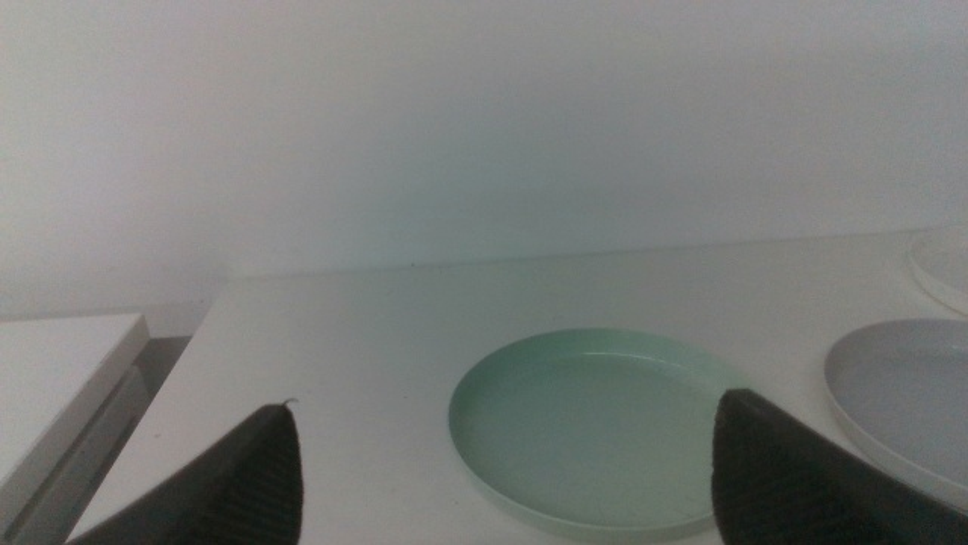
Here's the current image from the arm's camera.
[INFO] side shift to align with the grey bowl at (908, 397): right 26 centimetres
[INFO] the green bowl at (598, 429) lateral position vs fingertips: right 7 centimetres
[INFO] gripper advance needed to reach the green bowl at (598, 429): 25 centimetres
